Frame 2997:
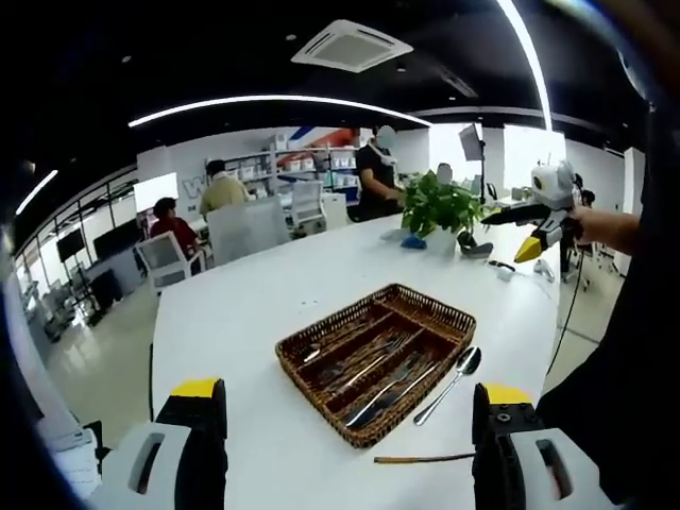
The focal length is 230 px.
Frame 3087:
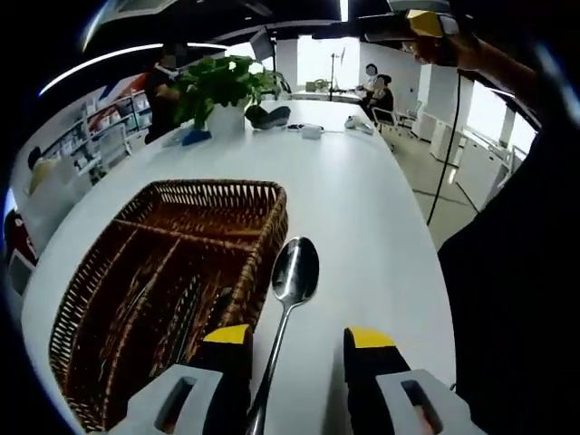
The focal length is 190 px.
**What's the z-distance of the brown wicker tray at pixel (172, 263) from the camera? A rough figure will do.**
6 in

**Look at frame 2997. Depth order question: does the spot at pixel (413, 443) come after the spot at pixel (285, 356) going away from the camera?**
no

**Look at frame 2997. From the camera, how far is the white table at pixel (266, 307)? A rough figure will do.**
24 in

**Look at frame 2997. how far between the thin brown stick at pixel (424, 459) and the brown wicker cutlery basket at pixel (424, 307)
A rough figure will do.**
14 in

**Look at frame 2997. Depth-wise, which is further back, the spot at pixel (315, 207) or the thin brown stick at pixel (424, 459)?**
the spot at pixel (315, 207)

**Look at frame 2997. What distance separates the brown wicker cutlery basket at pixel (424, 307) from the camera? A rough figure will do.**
21 in

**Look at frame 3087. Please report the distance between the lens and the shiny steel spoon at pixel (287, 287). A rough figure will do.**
7 in

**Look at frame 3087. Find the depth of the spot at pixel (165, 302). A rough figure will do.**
5 in

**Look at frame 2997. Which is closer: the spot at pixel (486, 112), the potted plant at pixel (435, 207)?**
the potted plant at pixel (435, 207)

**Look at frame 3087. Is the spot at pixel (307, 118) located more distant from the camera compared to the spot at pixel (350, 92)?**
no

